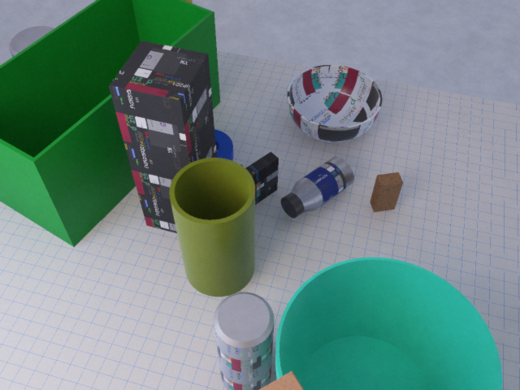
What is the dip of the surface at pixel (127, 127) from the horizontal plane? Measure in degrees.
90
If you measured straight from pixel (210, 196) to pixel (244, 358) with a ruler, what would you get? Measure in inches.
7.9
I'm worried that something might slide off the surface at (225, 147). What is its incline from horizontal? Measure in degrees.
0
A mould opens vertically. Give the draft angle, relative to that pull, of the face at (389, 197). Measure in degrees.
0
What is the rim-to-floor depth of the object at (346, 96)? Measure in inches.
2.1
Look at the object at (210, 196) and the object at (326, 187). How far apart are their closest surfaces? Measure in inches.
2.7
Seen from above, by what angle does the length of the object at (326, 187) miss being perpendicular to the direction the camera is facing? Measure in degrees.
40
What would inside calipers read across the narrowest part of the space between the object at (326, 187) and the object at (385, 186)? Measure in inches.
1.1
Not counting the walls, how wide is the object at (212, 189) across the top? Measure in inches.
3.0
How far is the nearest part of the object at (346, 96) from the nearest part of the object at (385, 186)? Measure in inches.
3.4
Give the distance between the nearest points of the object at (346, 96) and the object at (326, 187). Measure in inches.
1.3
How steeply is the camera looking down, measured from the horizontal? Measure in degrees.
52
